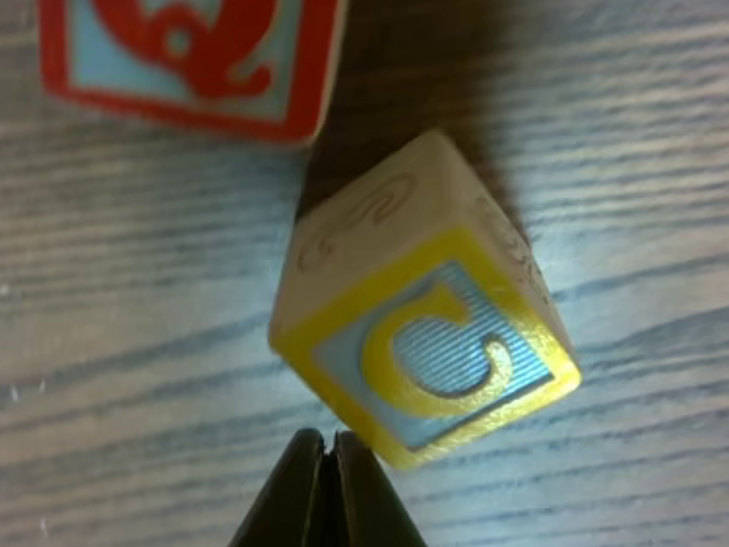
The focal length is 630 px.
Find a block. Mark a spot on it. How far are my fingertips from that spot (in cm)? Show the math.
Where the fingertips would meet: at (324, 465), depth: about 9.5 cm
Block: at (419, 334), depth: about 8.1 cm
Forward = object depth - fingertip depth = 8.1 - 9.5 = -1.4 cm
Right of the fingertips: about 1.2 cm
Down from the fingertips: about -2.2 cm
Total distance = sqrt(forward^2 + right^2 + down^2) = sqrt((-1.4)^2 + 1.2^2 + (-2.2)^2) = 2.9 cm
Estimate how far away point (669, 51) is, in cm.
8.8
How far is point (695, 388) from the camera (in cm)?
11.6
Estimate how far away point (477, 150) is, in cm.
9.7
